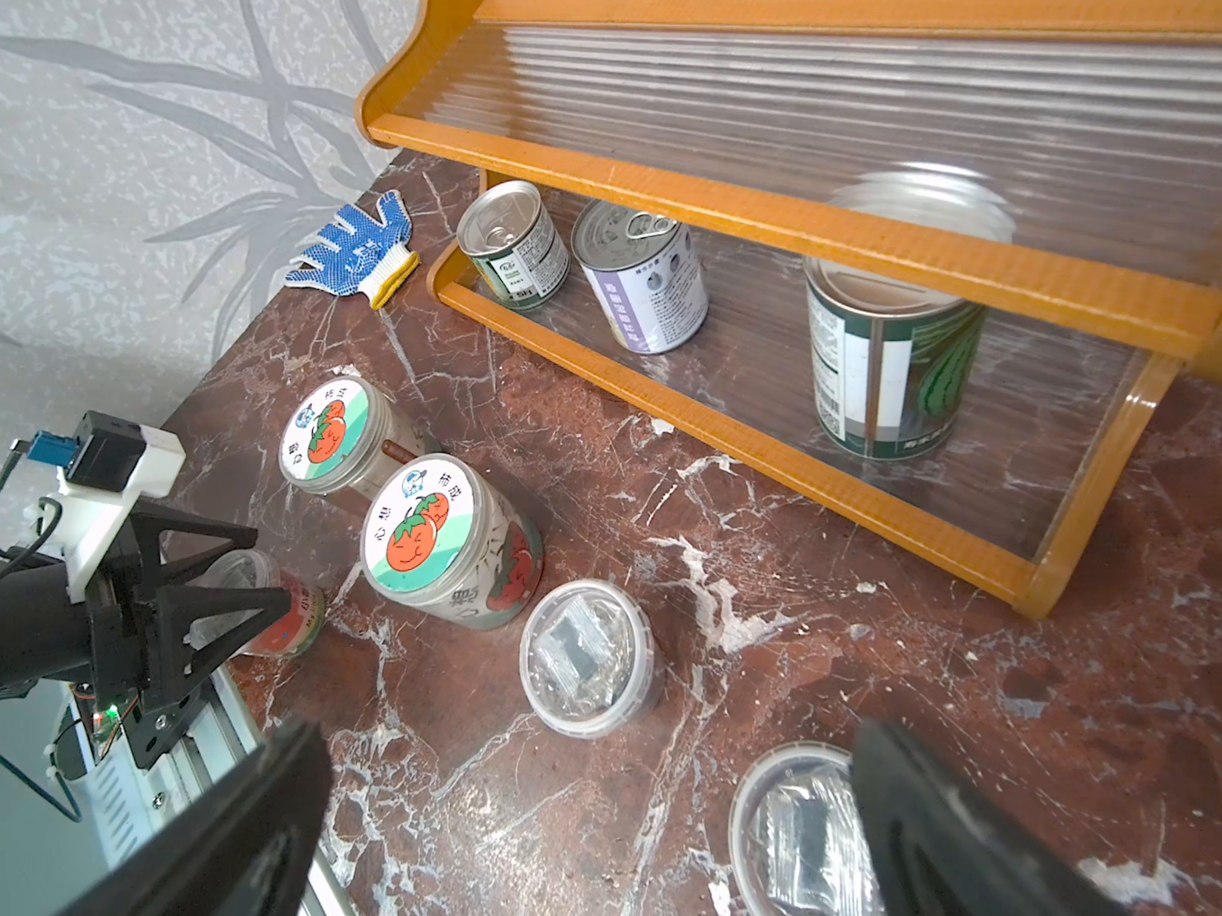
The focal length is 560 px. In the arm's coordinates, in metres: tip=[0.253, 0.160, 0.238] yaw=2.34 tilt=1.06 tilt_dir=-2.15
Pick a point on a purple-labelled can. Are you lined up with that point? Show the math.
Purple-labelled can: pixel (635, 254)
Where the gripper would land if lowered straight down: (743, 772)
Gap right in the image ≈ -0.025 m
Gap up in the image ≈ 0.256 m
Image right, in the arm's axes = (cos(yaw), sin(yaw)) = (cos(2.34), sin(2.34)) = (-0.696, 0.718)
Image up, in the arm's axes = (-sin(yaw), cos(yaw)) = (-0.718, -0.696)
Move = gap right · image right + gap up · image up = -0.025 · (-0.696, 0.718) + 0.256 · (-0.718, -0.696) = (-0.166, -0.196) m
Target = tip + move = (0.253, 0.160) + (-0.166, -0.196) = (0.087, -0.036) m
Distance to move = √((-0.166)² + (-0.196)²) = 0.257 m
Lined up (within 0.02 m)? 0.257 ≥ 0.02, so no
